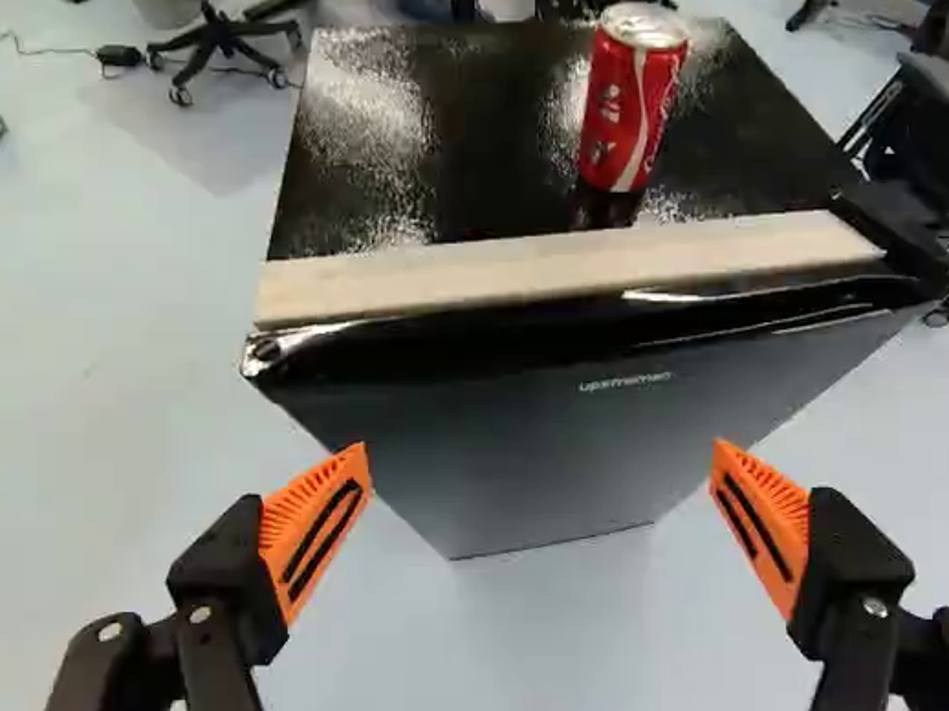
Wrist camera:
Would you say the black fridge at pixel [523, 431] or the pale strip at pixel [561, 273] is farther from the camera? The black fridge.
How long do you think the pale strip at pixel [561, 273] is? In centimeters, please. 41.8 cm.
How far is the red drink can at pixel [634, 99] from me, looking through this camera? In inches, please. 10.7 in.
